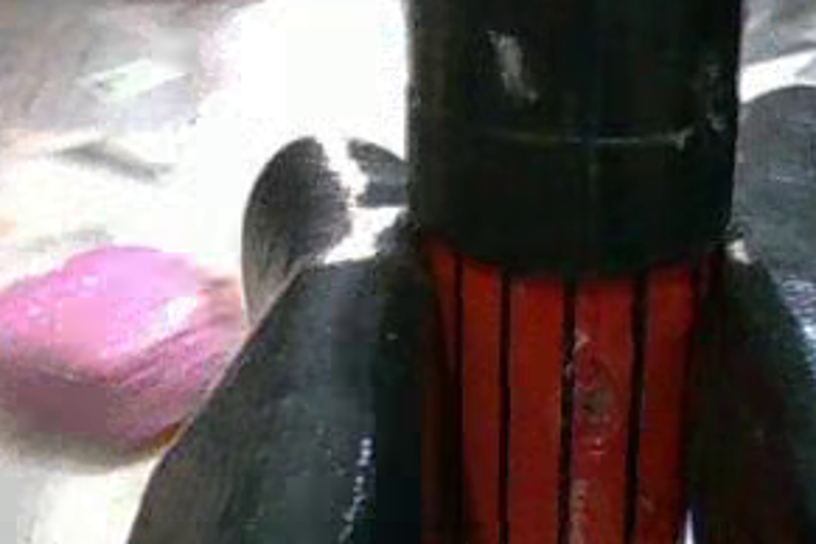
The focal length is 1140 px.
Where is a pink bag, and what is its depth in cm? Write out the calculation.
Position in the image: (107, 346)
Opposite edges: (48, 429), (148, 251)
Size in pixels = √((148 − 48)² + (429 − 251)²) = 204 px
True size ≈ 22.0 cm
Distance from the camera = focal length × true size / size in pixels = 1140 × 22.0 / 204 = 122.9 cm
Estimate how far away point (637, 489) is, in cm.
8.3
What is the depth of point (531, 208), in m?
0.075
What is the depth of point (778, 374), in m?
0.068
